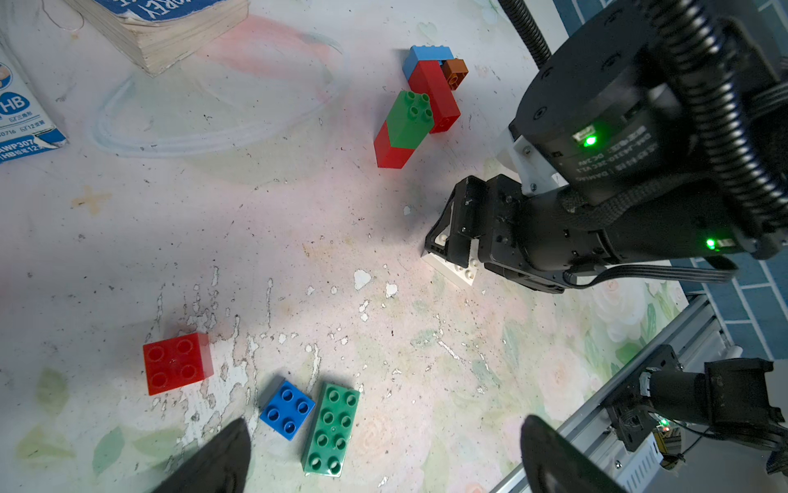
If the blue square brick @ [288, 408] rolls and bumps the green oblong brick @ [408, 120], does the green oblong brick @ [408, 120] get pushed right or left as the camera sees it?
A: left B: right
B
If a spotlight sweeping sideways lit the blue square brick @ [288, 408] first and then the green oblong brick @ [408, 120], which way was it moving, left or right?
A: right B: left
A
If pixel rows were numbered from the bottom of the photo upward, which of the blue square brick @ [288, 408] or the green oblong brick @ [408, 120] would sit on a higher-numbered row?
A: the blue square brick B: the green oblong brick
B
